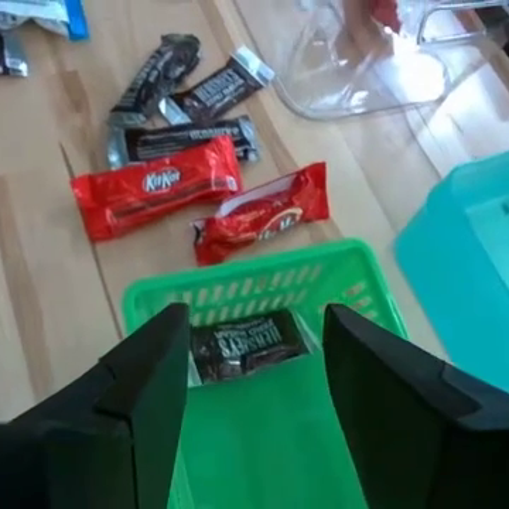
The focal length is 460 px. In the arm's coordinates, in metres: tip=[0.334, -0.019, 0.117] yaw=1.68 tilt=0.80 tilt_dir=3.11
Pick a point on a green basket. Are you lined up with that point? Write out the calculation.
Green basket: pixel (267, 423)
Where the gripper would land if lowered straight down: (209, 397)
Gap right in the image ~ 0.029 m
Gap up in the image ~ -0.011 m
Image right, in the arm's axes = (cos(yaw), sin(yaw)) = (cos(1.68), sin(1.68)) = (-0.109, 0.994)
Image up, in the arm's axes = (-sin(yaw), cos(yaw)) = (-0.994, -0.109)
Move = gap right * image right + gap up * image up = 0.029 * (-0.109, 0.994) + (-0.011) * (-0.994, -0.109) = (0.008, 0.030) m
Goal = tip + move = (0.334, -0.019) + (0.008, 0.030) = (0.342, 0.011) m
Length of the move = sqrt(0.008**2 + 0.030**2) = 0.031 m
Lined up (within 0.02 m)? 0.031 >= 0.02, so no
